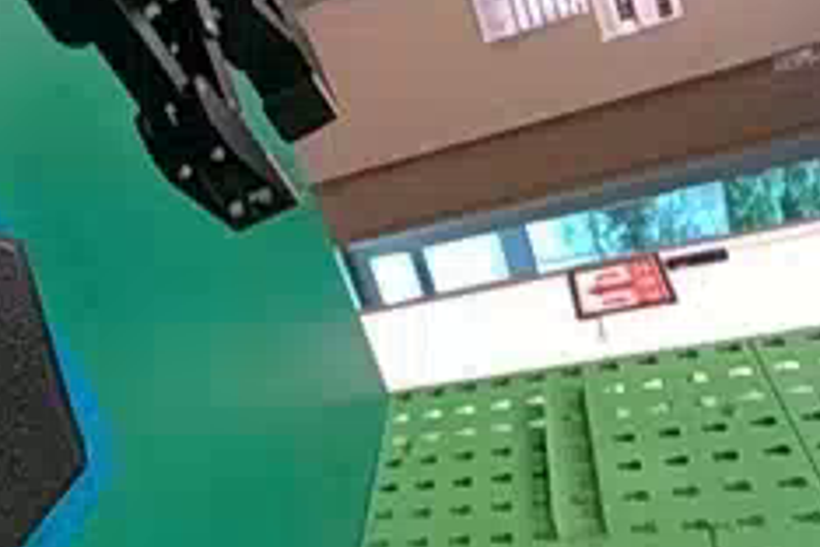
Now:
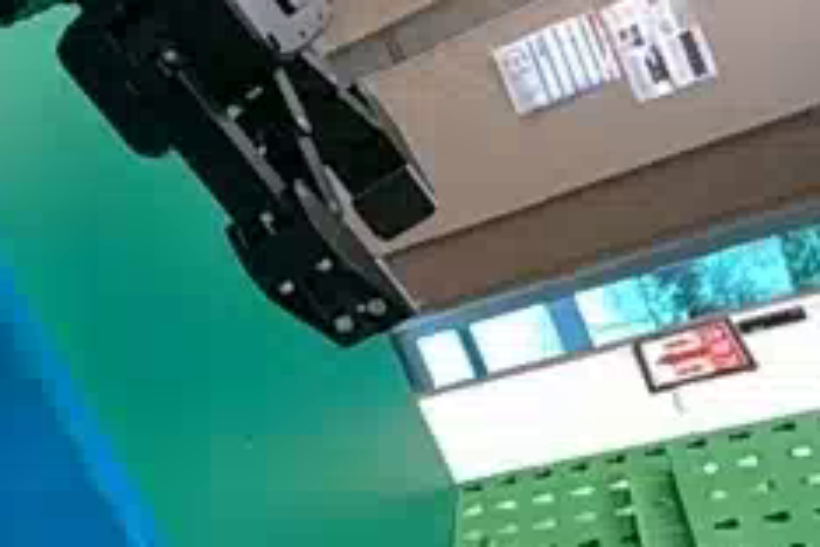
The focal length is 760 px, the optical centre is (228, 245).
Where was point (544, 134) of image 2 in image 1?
[511, 65]
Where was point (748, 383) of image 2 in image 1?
[665, 316]
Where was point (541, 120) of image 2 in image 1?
[508, 51]
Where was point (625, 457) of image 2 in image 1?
[544, 376]
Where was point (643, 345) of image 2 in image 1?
[577, 275]
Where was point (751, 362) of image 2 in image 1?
[672, 297]
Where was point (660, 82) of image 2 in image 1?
[626, 20]
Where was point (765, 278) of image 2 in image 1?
[708, 223]
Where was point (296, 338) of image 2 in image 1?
[245, 247]
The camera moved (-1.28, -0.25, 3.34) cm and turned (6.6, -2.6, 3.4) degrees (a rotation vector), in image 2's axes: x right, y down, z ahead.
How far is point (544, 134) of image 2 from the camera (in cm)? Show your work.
Match in image 1: (511, 65)
Lens distortion: small
Without the rotation = (511, 65) rotated by (-6.6, 2.6, -3.4) degrees = (536, 136)
Parallax in x = 536 − 544 = -8 px, too small to triangulate
Depth by eye ≈ 226.8 cm
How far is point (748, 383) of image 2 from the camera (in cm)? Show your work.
Match in image 1: (665, 316)
Lens distortion: small
Without the rotation = (665, 316) rotated by (-6.6, 2.6, -3.4) degrees = (726, 380)
Parallax in x = 726 − 748 = -22 px
Pixels from centre = 726 − 228 = 498 px
Depth = (focal length × move right − pixels from centre × move ahead) ÷ parallax = (760 × (-1.28) − 498 × 3.34) ÷ (-22) = (-972.8 − 1663.32) ÷ (-22) = -2636.12 ÷ (-22) = 119.8 cm
